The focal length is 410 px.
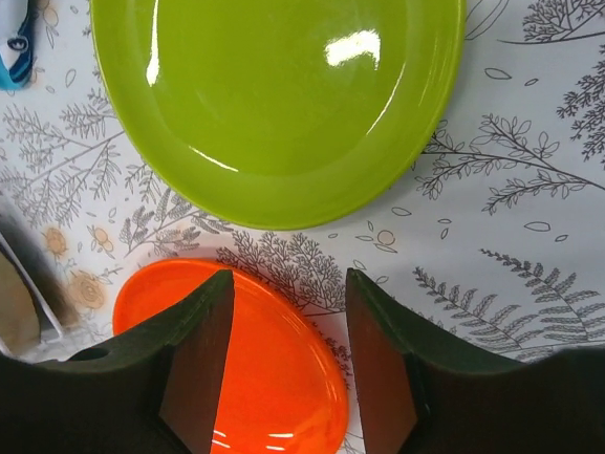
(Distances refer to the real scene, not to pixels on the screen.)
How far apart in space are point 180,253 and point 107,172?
0.061 meters

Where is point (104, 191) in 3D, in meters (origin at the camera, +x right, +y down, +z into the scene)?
(-0.115, -0.021, 0.235)

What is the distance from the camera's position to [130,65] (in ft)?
0.599

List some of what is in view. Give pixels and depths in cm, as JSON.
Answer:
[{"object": "lime plate", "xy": [271, 84], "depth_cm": 17.0}]

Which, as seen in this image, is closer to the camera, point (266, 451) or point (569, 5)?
point (569, 5)

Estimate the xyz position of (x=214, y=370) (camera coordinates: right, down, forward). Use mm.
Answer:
(-25, 40, 114)

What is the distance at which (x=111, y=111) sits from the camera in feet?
0.693

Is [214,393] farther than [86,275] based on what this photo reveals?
No

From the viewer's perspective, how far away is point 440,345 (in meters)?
0.082

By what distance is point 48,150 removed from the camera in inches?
9.42

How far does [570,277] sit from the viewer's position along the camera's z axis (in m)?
0.161

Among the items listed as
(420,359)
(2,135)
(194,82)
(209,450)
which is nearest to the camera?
(420,359)

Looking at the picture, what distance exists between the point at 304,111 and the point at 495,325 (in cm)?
12.3

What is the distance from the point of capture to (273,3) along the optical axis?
0.519 feet

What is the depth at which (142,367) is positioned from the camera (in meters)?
0.064

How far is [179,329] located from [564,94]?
0.142m

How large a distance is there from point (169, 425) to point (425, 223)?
13.1cm

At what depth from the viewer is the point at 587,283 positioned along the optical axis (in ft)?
0.525
